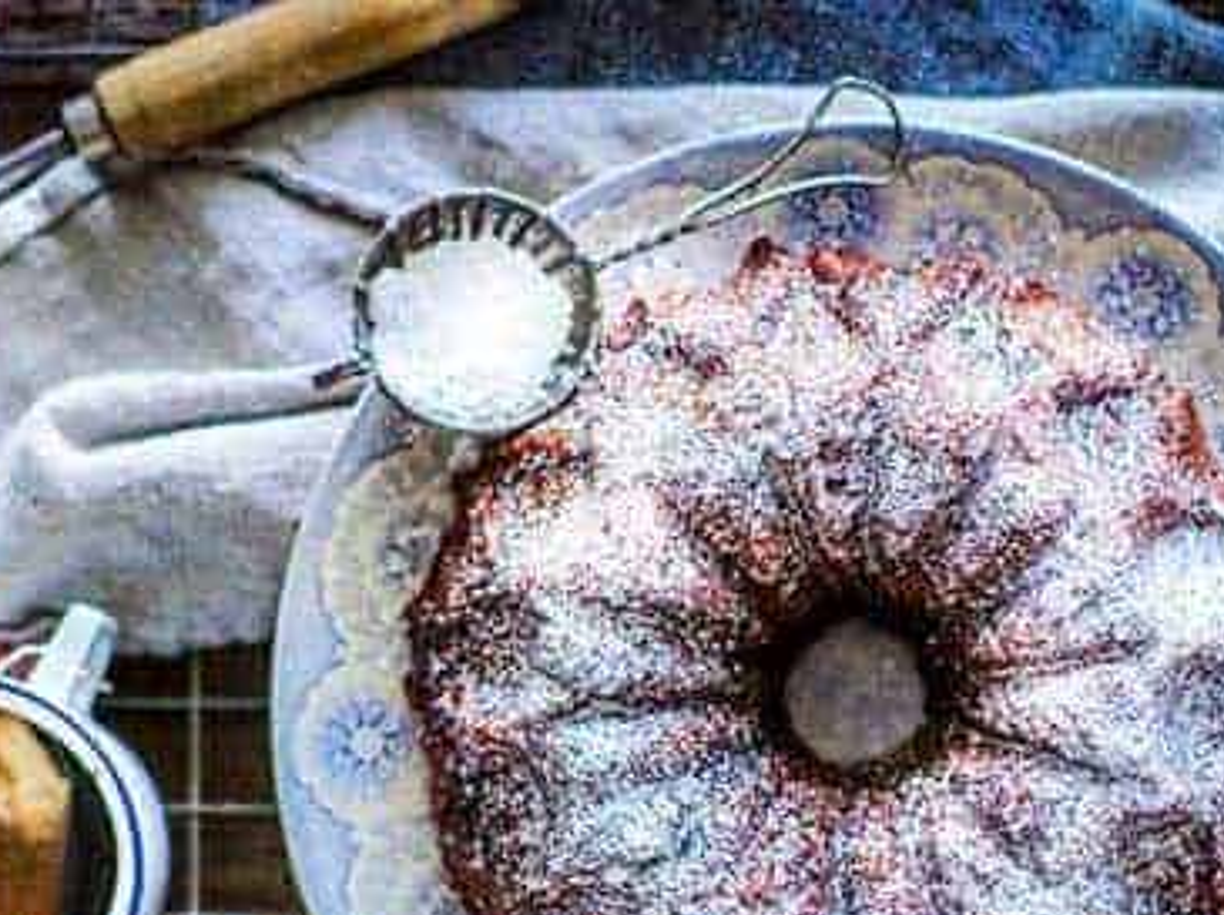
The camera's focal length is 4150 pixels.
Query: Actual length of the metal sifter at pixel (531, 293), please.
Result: Roughly 16.1cm at its longest.
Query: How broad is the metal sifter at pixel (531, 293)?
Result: About 5.4cm, judging by the image.
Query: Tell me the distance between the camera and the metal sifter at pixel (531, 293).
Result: That's 104.8cm.
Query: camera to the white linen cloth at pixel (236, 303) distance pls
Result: About 112.0cm.
